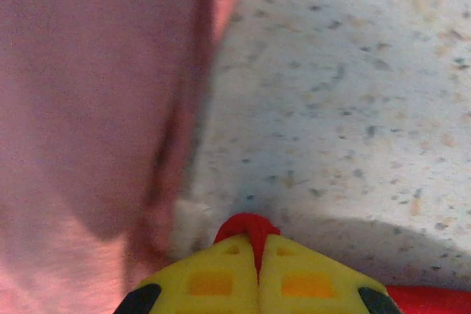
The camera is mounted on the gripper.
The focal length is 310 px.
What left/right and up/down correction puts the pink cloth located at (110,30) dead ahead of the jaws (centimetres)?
left by 3.0 centimeters and up by 6.4 centimeters
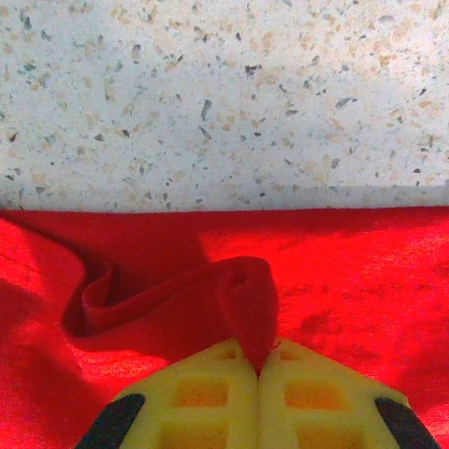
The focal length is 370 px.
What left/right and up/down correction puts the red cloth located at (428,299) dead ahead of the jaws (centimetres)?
right by 5.0 centimeters and up by 0.4 centimeters
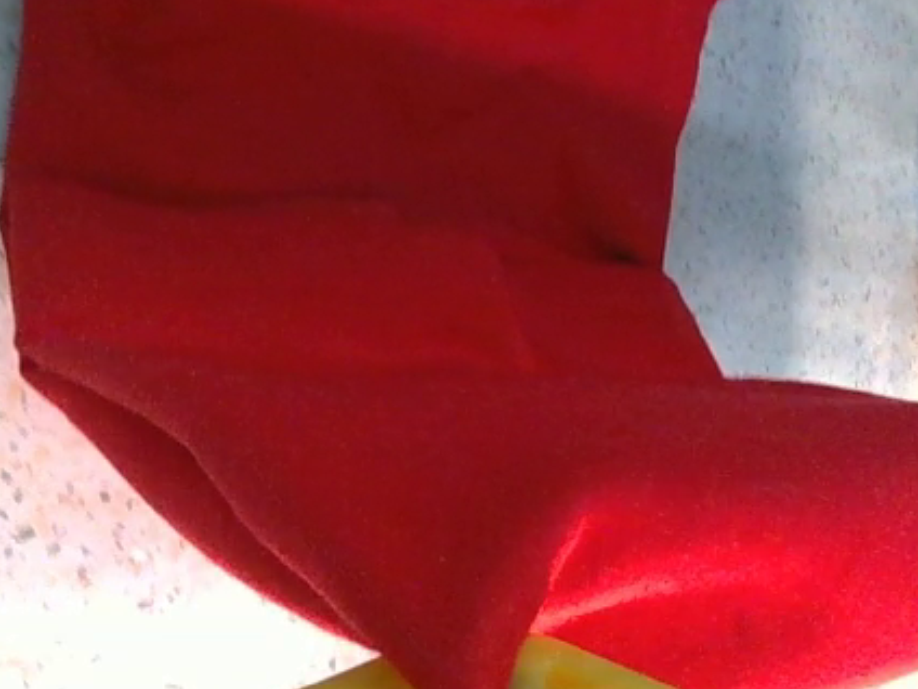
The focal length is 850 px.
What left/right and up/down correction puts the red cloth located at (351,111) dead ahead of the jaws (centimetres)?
left by 4.0 centimeters and up by 2.9 centimeters
